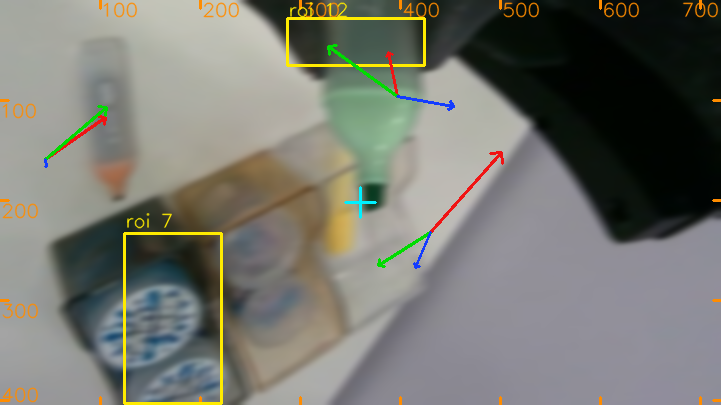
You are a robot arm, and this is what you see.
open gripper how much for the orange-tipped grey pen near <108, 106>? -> 1.0 inches
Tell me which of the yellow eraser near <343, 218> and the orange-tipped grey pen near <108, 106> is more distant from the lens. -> The yellow eraser
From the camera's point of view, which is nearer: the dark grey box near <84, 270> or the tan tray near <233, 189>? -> The dark grey box
